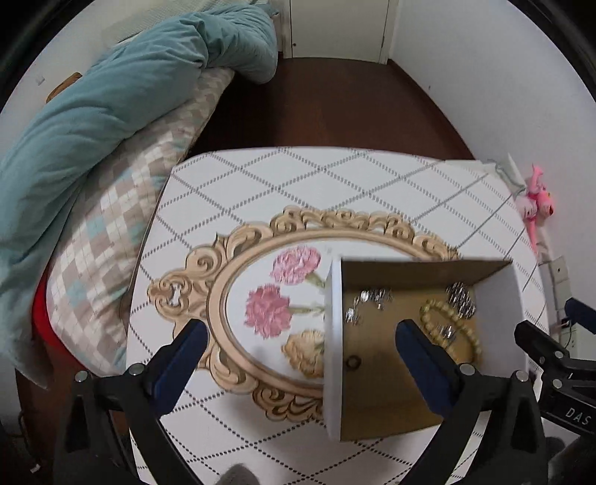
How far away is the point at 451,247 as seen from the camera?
0.22 meters

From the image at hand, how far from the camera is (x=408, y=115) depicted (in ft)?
3.44

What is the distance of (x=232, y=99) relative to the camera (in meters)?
1.10

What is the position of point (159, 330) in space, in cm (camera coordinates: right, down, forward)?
(-14.2, 7.7, 18.9)

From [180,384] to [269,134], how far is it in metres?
1.06

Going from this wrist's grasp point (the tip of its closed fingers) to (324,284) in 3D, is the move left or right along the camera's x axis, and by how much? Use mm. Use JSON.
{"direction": "right", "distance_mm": 22}

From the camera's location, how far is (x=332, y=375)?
0.385 ft

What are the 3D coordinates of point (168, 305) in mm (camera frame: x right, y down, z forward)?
(-134, 52, 200)

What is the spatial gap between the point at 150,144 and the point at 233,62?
1.433 ft

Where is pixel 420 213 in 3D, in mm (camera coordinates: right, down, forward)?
(142, -47, 241)

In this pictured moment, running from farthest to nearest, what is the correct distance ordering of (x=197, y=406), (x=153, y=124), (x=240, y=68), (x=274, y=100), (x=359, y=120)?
(x=274, y=100), (x=359, y=120), (x=240, y=68), (x=153, y=124), (x=197, y=406)

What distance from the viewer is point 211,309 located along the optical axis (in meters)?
0.20

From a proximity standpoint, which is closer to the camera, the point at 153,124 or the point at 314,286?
the point at 314,286

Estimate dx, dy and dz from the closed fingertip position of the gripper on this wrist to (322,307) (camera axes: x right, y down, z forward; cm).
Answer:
(2.0, 1.3, 7.0)

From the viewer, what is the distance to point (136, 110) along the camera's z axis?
8.86 inches

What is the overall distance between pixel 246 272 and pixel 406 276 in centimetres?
14.4

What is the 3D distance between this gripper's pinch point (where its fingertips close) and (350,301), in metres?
0.08

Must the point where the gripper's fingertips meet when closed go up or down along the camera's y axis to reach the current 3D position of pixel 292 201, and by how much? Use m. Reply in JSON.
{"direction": "up", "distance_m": 0.092}

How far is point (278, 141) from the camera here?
921mm

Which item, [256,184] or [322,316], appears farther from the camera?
[256,184]

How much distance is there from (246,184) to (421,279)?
214 millimetres

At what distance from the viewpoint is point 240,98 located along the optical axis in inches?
43.23

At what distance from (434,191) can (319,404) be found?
0.28 m

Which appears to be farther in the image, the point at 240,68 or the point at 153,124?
the point at 240,68

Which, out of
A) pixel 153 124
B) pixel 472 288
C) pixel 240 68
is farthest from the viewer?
pixel 240 68

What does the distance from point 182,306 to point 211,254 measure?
0.06 metres

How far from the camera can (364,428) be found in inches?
4.50
